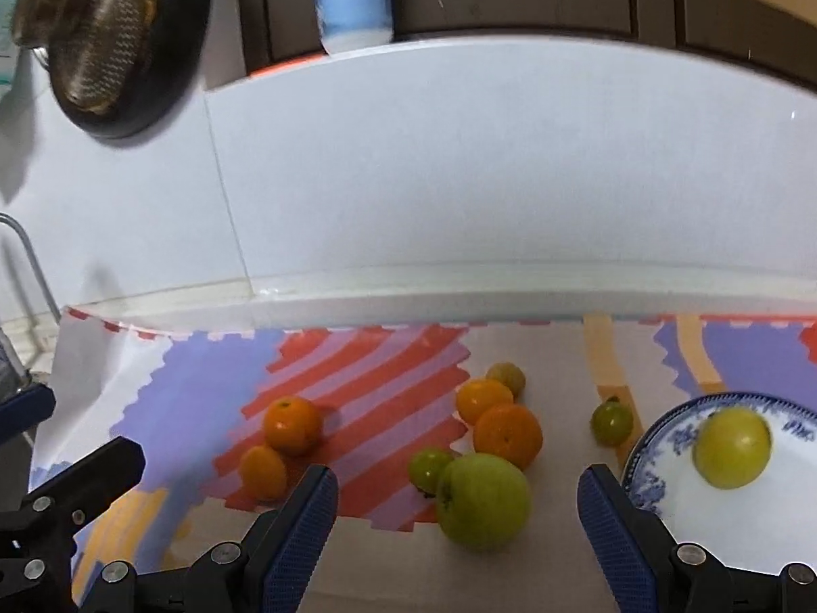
- need width of the green fruit seen at (483,496)
A. 0.5 in B. 3.4 in C. 0.9 in D. 1.8 in
- D
- Report the point-to-point distance between the blue-rimmed plate seen at (769,524) and the small yellow fruit seen at (506,374).
A. 8.1 in B. 3.8 in C. 17.1 in
- A
- the depth at the blue-rimmed plate seen at (769,524)?
A. 3.7 in B. 7.2 in
- B
